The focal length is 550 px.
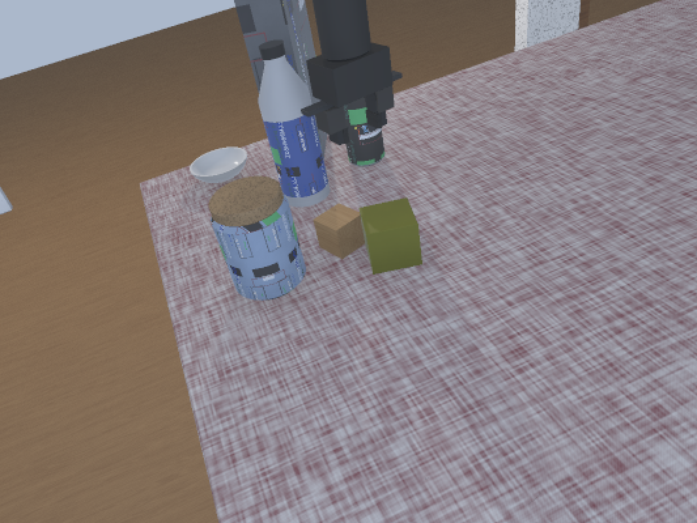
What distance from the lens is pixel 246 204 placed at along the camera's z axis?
0.54 meters

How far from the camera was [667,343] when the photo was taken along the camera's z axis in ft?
1.55

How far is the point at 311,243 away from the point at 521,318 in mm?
261

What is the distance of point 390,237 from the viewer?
22.64 inches

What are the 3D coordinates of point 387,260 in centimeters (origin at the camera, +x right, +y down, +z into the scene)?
(4.1, -0.1, 59.3)

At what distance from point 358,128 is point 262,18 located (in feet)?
0.62

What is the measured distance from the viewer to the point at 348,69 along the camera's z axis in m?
0.59

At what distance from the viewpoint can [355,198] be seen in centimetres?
73.3

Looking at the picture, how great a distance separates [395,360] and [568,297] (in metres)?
0.17

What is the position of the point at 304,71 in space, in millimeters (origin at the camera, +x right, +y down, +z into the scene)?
(-61, -256, 743)

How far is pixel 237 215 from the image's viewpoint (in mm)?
527

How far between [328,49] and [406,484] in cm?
43.8

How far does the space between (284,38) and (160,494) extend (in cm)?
93.4

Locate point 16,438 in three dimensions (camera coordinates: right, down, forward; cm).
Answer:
(-81.5, 43.4, 129.8)

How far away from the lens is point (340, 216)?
629mm

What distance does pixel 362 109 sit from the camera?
2.427 ft

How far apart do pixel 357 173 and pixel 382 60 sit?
0.20m

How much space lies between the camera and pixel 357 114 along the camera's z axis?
0.74 meters
